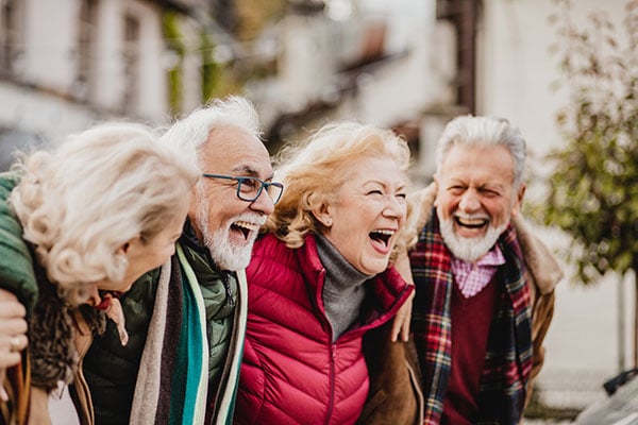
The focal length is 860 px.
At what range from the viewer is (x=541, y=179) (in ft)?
21.0

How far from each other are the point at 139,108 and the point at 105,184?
56.2ft

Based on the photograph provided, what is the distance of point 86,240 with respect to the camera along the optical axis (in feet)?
6.53

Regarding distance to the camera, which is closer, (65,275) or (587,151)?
(65,275)

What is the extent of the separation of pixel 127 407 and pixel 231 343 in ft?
1.29

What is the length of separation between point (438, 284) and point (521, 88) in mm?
7907

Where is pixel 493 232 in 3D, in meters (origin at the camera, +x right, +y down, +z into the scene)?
(0.72, 0.08, 3.56)

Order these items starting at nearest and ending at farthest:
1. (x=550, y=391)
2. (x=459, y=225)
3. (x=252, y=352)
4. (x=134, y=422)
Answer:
1. (x=134, y=422)
2. (x=252, y=352)
3. (x=459, y=225)
4. (x=550, y=391)

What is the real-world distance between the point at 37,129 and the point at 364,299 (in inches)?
454

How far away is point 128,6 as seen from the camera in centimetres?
1814

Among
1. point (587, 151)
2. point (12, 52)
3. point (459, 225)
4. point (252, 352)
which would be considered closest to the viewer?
point (252, 352)

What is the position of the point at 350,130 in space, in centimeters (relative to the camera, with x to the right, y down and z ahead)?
(12, -32, 332)

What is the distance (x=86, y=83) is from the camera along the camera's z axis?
16.3 m

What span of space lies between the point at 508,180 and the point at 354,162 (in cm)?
73

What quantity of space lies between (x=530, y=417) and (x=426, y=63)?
7.87 m

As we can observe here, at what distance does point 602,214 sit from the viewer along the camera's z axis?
565cm

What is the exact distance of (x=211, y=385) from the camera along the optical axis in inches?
110

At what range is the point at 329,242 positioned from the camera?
3197 mm

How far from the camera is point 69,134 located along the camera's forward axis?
223 centimetres

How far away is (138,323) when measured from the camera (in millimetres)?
2580

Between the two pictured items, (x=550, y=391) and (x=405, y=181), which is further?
(x=550, y=391)

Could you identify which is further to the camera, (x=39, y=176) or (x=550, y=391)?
(x=550, y=391)

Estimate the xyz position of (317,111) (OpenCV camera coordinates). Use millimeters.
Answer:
(-39, -2494, 21156)
